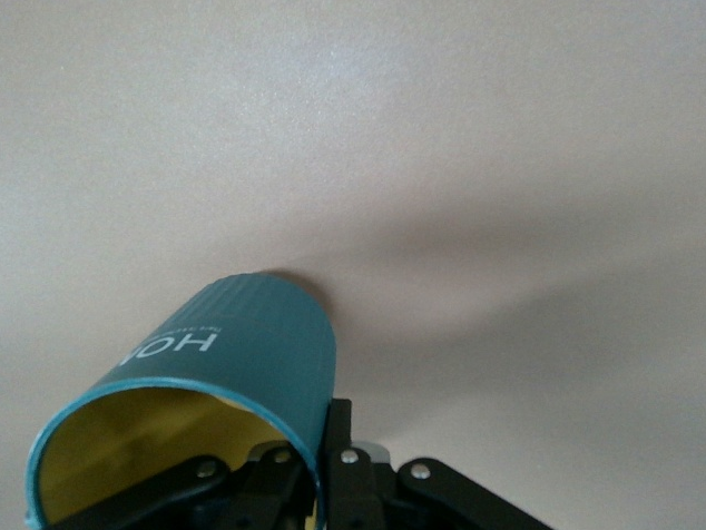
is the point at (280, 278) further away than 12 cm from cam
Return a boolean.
true
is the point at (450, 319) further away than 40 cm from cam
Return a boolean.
false
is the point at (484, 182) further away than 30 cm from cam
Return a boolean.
false
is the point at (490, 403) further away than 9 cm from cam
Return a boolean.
true
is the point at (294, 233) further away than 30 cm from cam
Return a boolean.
false
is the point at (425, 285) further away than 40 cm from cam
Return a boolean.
false
